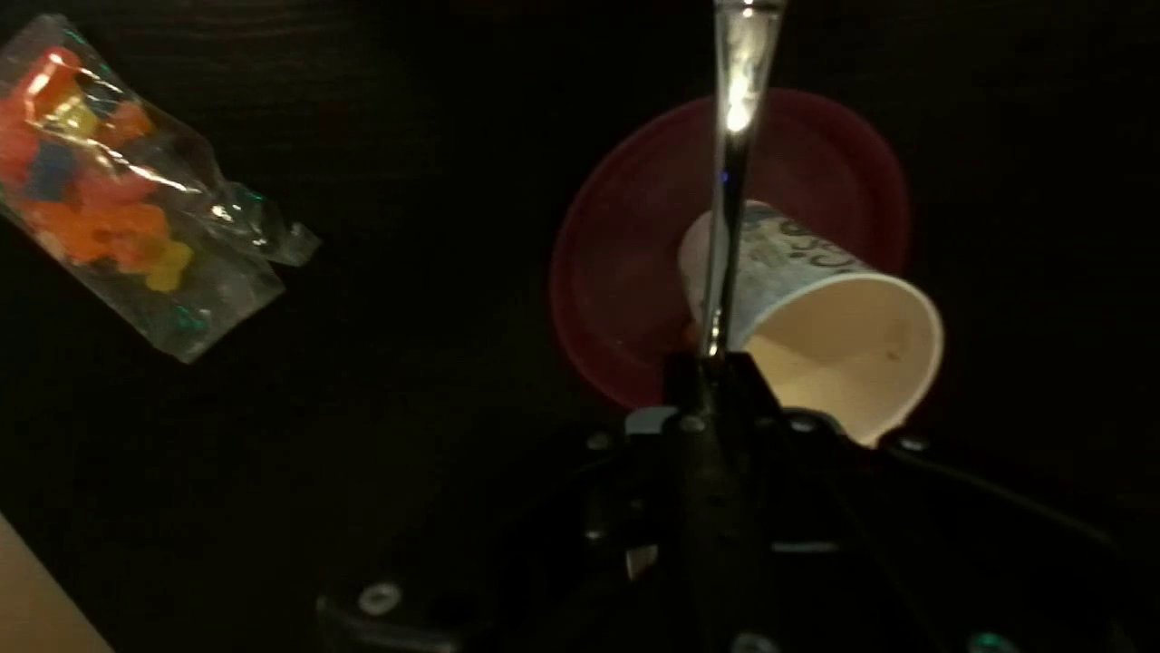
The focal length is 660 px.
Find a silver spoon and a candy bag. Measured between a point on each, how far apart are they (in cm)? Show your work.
Silver spoon: at (737, 119), depth ≈ 16.1 cm
Candy bag: at (119, 182), depth ≈ 27.7 cm
Gap in the image plane ≈ 23.1 cm
Depth gap = 27.7 − 16.1 = 11.6 cm
Distance = √(gap in the image plane² + depth gap²) = √(23.1² + 11.6²) = 25.8 cm
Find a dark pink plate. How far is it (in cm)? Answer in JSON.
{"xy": [604, 300], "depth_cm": 34.6}
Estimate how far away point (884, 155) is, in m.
0.32
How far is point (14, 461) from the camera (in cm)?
34.8
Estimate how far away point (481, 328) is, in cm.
35.0
